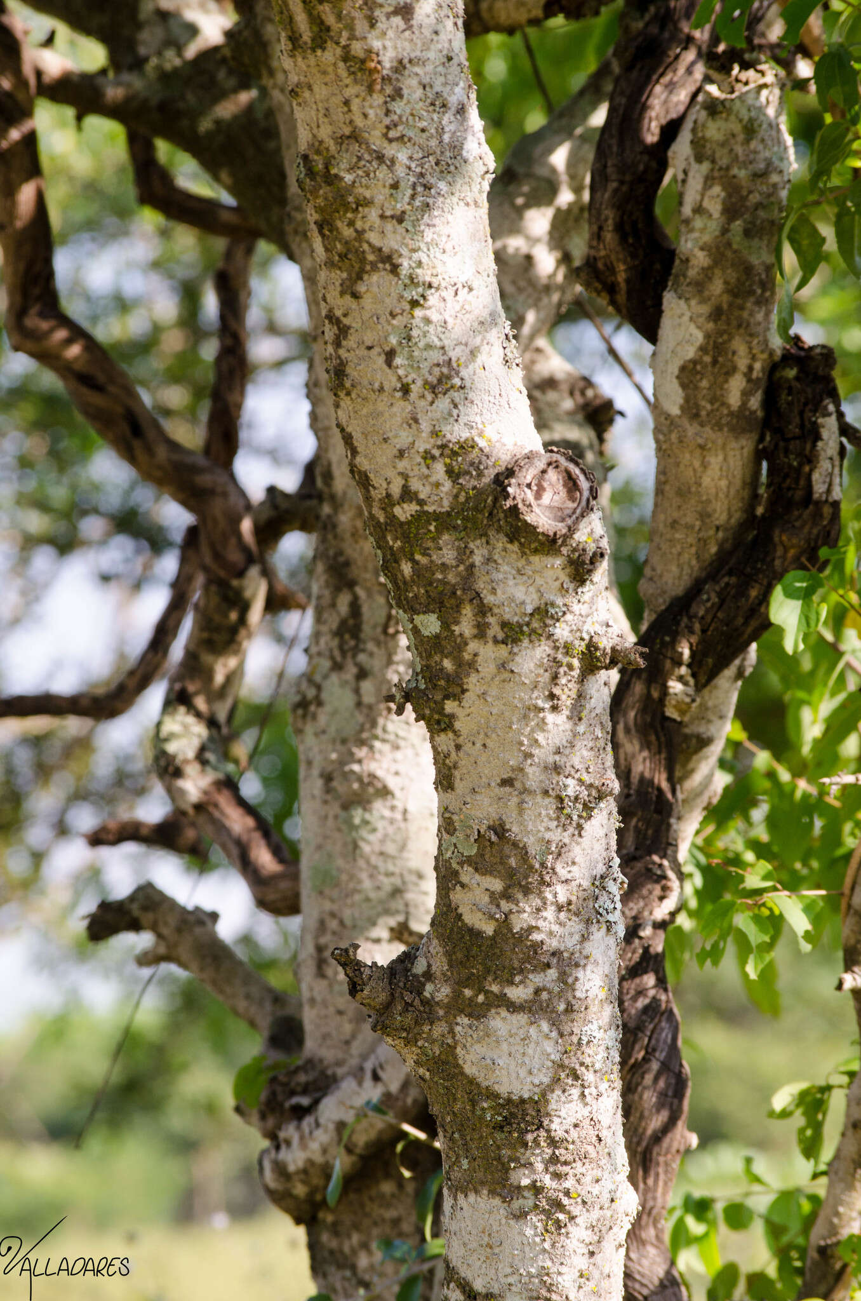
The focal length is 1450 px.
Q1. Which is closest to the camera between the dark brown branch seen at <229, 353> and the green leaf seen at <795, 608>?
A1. The green leaf, I think.

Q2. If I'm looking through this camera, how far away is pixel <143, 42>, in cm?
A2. About 147.7 centimetres from the camera.

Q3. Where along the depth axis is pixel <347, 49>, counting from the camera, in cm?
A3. The camera is 79.0 centimetres from pixel <347, 49>.

